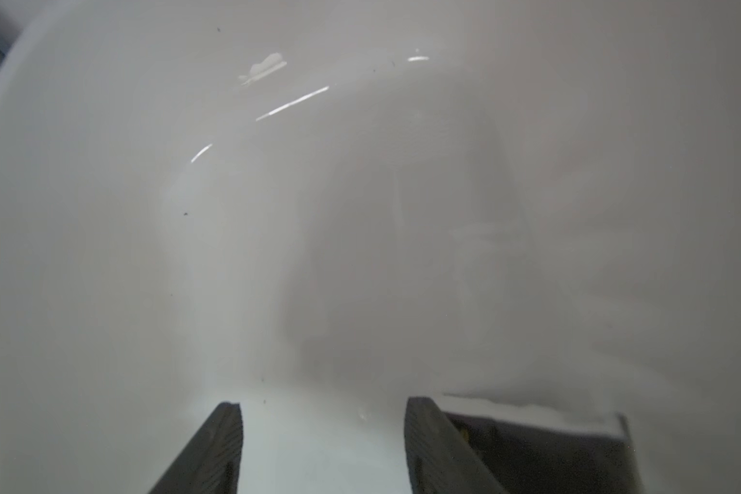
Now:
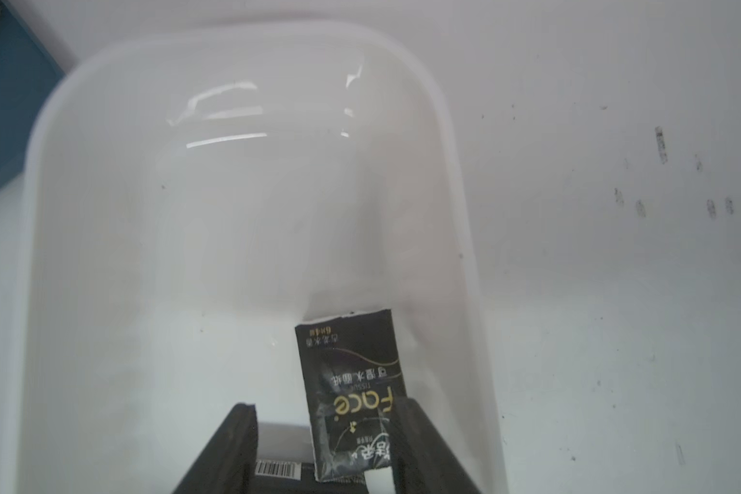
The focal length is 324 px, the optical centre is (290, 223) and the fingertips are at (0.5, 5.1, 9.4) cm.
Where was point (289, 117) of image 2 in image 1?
[330, 60]
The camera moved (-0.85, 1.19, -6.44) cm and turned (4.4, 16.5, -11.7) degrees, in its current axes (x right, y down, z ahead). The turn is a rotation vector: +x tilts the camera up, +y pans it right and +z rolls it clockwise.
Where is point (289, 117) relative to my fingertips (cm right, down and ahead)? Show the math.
In image 1: (330, 60)
Lens distortion: small
With the camera's turn undone = (330, 60) rotated by (-4.4, -16.5, 11.7) degrees = (266, 93)
Parallax in y = 93 - 117 = -24 px
Pixels from centre = 93 - 223 = -130 px
Depth = (focal length * move down - pixels from centre * move ahead) / parallax = (324 * 1.19 - (-130) * (-6.44)) / (-24) = (385.56 - 837.2) / (-24) = -451.64 / (-24) = 18.8 cm
Right of the camera ~ -0.1 cm
Down from the camera ~ -5.8 cm
From the fingertips = (right, down, depth) - fingertips = (-0.1, -5.8, 18.8) - (0.5, 5.1, 9.4) = (-0.6, -10.9, 9.4) cm
Between the fingers? no
